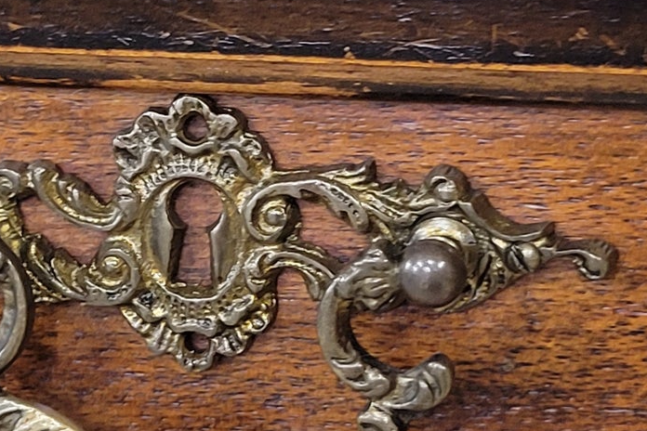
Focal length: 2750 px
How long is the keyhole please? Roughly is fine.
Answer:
17 millimetres.
